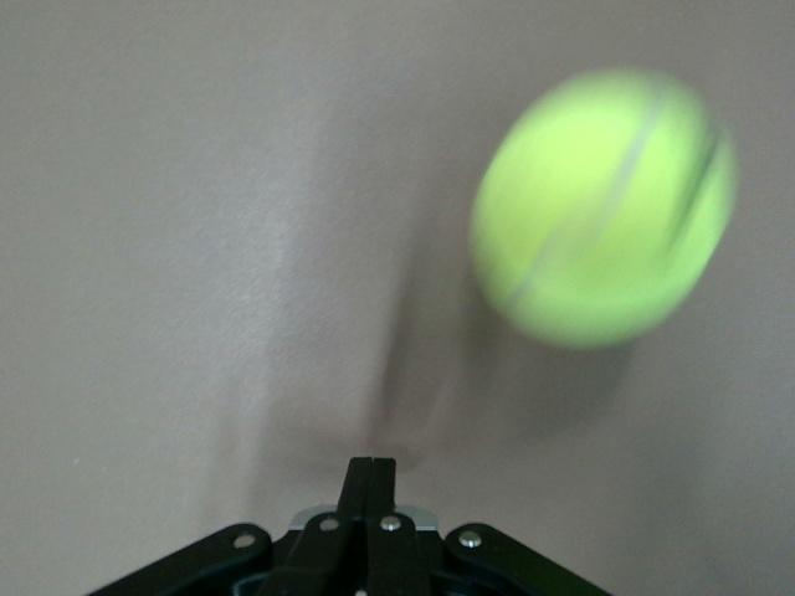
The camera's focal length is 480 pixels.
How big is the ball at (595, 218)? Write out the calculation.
Real size: about 9.9 cm
Edges: (533, 335), (671, 78)
Size in the image = sqrt((671 - 533)^2 + (335 - 78)^2) = 292 px
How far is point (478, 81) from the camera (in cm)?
15.9
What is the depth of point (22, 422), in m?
0.162
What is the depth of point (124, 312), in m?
0.160
